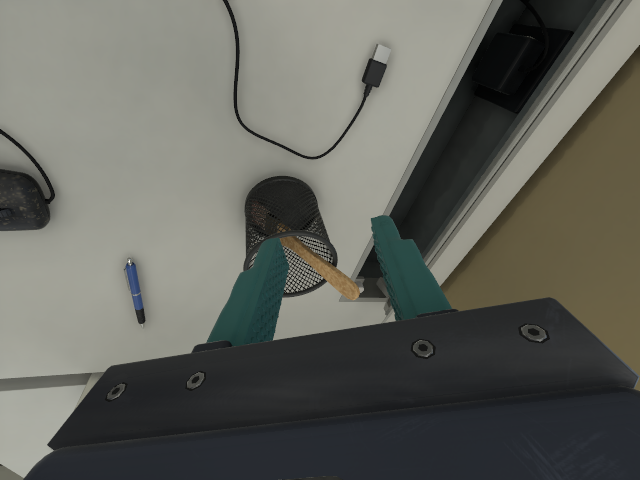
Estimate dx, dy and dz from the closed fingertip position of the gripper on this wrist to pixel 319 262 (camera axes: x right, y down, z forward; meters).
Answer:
(-0.005, 0.019, 0.098)

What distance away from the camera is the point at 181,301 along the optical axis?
381 millimetres

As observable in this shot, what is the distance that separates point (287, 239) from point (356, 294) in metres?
0.087

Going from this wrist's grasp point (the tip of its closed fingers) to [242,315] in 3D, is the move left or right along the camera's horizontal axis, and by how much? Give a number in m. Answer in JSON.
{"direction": "left", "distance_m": 0.032}

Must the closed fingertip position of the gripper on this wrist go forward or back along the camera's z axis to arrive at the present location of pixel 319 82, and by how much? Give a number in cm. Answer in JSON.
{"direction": "forward", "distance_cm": 8.2}

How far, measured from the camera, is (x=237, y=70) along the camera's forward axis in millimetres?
215

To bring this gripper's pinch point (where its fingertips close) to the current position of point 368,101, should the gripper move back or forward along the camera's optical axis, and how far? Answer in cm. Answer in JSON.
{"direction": "forward", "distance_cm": 10.1}

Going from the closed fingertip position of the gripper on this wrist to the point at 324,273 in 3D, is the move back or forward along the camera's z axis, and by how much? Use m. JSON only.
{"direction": "forward", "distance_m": 0.099}

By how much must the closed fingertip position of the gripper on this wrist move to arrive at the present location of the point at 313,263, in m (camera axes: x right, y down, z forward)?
(-0.010, 0.020, 0.105)

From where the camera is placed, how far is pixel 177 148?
247 mm

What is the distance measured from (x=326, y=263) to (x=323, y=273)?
0.011 meters

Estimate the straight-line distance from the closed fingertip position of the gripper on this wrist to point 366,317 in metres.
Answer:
0.394

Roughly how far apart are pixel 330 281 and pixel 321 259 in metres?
0.022

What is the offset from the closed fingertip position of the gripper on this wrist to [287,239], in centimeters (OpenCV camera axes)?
(-3.6, -0.2, 11.9)

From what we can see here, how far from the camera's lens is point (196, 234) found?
0.312 meters

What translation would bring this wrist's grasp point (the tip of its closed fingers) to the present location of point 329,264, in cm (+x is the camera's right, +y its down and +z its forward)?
(0.4, 2.0, 9.5)

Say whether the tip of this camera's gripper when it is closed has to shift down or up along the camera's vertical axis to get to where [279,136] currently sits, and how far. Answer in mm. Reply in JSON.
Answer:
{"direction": "up", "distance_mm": 99}

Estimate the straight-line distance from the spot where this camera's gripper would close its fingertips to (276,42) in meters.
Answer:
0.168

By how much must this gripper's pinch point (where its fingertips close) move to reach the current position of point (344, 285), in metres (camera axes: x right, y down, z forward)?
(0.017, 0.038, 0.087)

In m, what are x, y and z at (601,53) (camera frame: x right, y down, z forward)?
(0.274, -0.182, 0.268)
